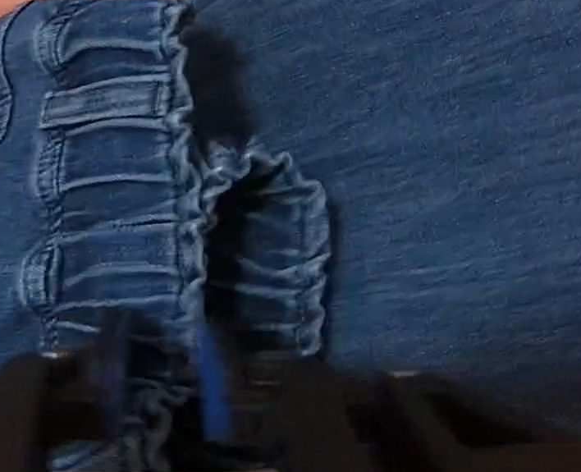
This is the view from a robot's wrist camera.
Input: Of the spot at [515, 30] and the spot at [98, 403], which sits deeper in the scene? Answer in JSON.
Output: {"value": "spot at [515, 30]"}
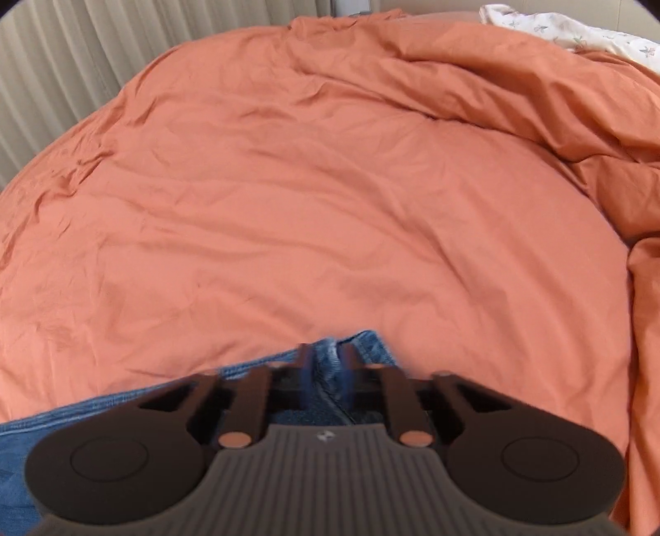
Input: Of the spot at [327, 66] and the spot at [92, 213], which sits deeper in the scene? Answer in JSON.
Output: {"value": "spot at [327, 66]"}
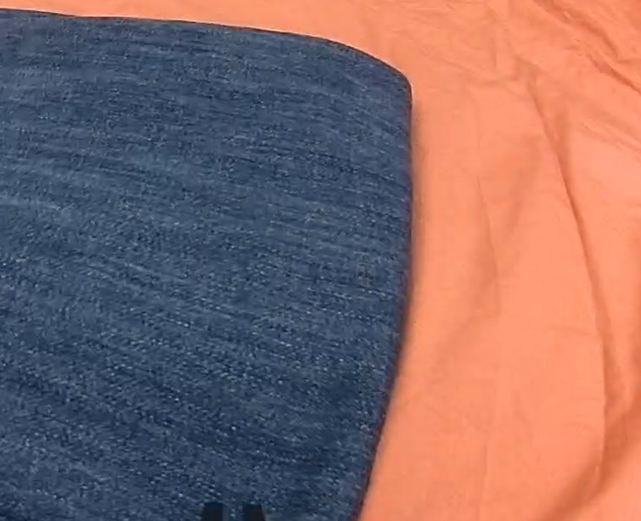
Input: Of the spot at [374, 210] and the spot at [540, 476], which sits deeper in the scene? Answer in JSON.
Output: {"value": "spot at [374, 210]"}
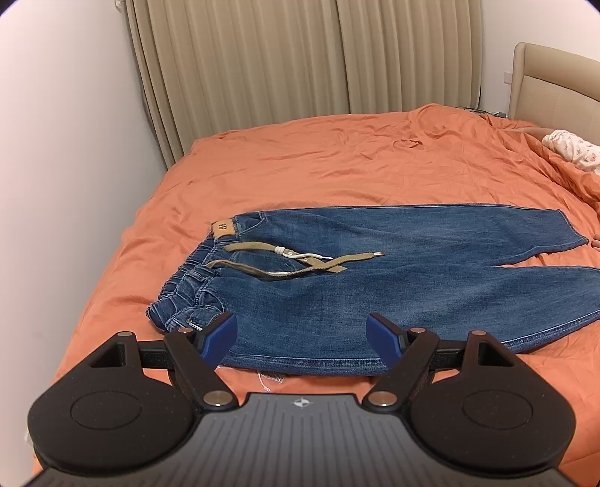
Input: Of the spot at [370, 135] and the spot at [258, 366], which sits deeper in the scene? Answer in JSON.
Output: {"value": "spot at [370, 135]"}
